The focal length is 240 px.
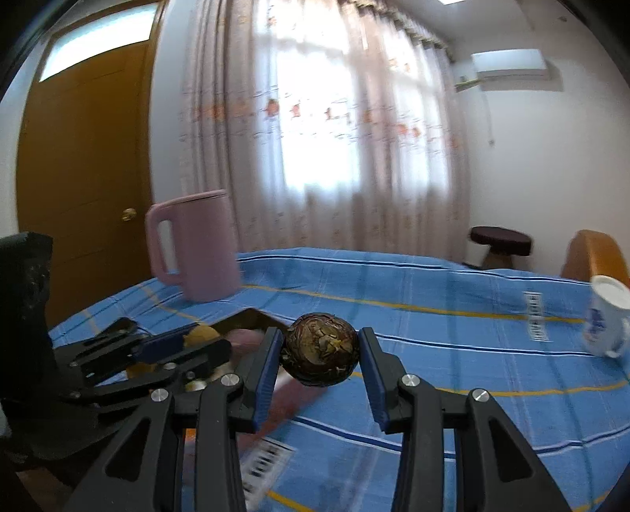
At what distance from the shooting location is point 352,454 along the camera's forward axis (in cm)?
15.7

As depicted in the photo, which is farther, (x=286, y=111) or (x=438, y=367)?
(x=286, y=111)

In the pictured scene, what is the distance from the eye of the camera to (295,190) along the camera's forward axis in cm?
118.8

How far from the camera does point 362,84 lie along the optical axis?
1132mm

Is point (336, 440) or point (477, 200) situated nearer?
point (336, 440)

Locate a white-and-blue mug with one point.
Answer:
(608, 321)

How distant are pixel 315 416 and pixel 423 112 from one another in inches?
84.58

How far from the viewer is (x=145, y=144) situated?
2.592ft

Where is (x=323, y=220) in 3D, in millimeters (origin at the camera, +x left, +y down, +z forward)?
(-32, -284, 1332)

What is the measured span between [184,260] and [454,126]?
2.455 metres

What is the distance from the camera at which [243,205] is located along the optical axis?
3.484 ft

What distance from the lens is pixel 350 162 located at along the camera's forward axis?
133.1cm

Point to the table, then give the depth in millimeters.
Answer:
(453, 374), 225 millimeters

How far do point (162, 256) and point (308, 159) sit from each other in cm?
101.0

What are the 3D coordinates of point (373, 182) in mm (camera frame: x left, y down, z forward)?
(-334, -533, 1354)

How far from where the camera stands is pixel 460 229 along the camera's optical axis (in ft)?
6.840

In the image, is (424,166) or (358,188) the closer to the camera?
(358,188)

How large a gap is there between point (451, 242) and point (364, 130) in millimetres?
1381

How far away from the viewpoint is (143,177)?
2.756ft
